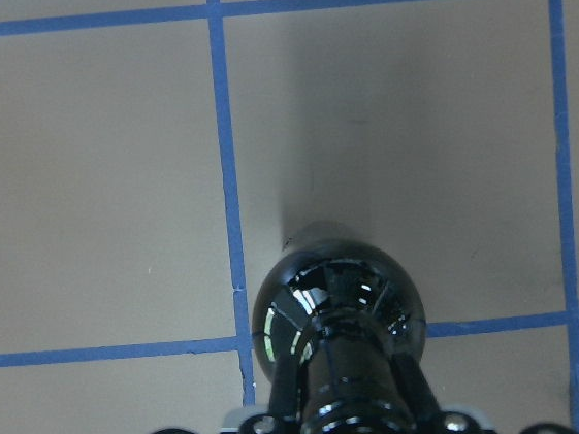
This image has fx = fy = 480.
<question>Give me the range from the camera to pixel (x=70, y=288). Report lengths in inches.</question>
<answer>Roughly 14 in from the viewpoint.</answer>
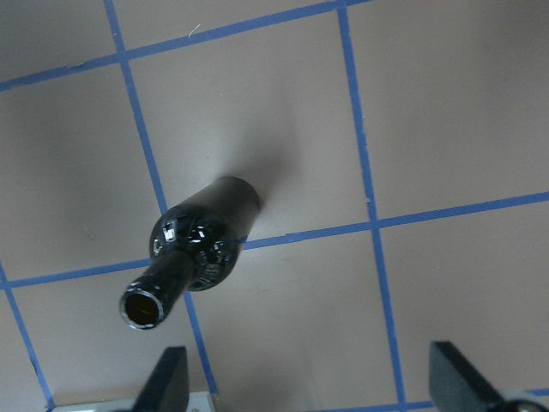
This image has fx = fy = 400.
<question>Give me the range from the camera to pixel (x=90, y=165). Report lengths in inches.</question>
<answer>Roughly 18 in from the viewpoint.</answer>
